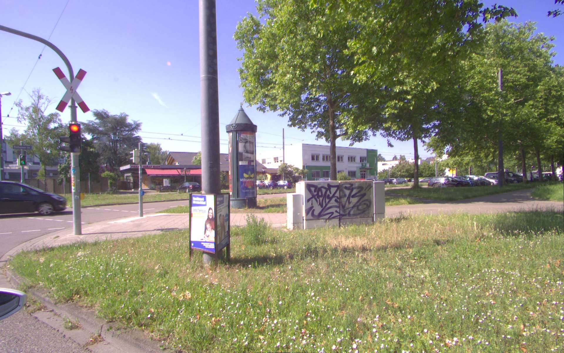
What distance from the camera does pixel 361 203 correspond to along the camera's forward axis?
9020 mm

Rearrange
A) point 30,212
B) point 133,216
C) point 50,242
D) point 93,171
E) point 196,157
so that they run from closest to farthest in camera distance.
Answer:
point 50,242 → point 133,216 → point 30,212 → point 93,171 → point 196,157

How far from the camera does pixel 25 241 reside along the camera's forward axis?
761 cm

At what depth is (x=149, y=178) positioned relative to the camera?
155 ft

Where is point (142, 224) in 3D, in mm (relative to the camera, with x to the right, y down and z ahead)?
(-5145, 1488, 10568)

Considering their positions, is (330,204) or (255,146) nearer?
(330,204)

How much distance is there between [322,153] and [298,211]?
207 feet

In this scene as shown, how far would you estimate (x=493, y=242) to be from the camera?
223 inches

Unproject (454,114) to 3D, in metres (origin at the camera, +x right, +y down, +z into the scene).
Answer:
(13.32, -5.03, 22.32)

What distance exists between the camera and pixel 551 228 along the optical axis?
7258 mm

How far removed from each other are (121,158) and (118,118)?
949cm

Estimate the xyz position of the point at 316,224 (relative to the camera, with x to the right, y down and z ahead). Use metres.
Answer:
(1.01, 1.22, 8.63)

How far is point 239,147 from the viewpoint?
15.3 metres

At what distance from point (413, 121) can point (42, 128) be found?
46.6m

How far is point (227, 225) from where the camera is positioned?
5.01 metres

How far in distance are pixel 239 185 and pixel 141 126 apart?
2637 inches

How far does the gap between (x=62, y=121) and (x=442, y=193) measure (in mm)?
49006

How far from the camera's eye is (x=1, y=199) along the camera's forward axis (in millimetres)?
12774

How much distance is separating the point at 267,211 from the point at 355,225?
21.7 feet

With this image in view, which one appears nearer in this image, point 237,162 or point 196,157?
point 237,162

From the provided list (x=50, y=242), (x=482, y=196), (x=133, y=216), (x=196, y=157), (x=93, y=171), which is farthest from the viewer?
(x=196, y=157)

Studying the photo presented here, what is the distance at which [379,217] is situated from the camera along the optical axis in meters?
9.13
